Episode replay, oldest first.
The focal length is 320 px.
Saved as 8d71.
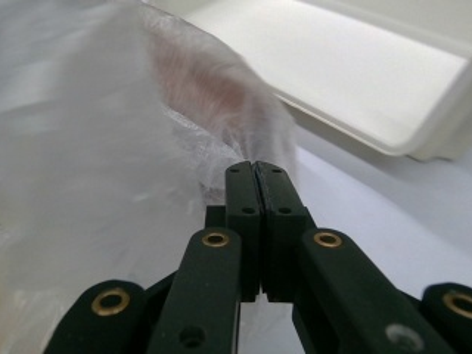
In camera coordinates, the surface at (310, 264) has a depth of 6.9 centimeters.
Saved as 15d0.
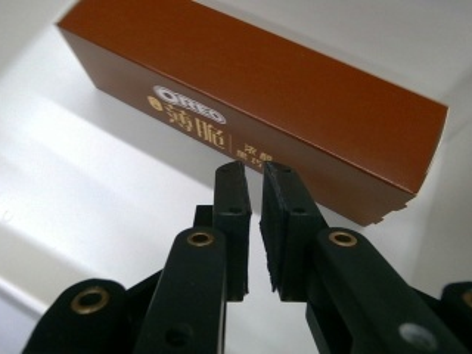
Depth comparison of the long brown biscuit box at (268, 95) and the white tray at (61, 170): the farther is the white tray.
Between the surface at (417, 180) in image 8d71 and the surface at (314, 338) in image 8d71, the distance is 17.0 centimeters.
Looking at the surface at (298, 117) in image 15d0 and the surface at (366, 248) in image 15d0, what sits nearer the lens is the surface at (366, 248) in image 15d0.
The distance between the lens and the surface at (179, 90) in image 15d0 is 14.7 centimeters.
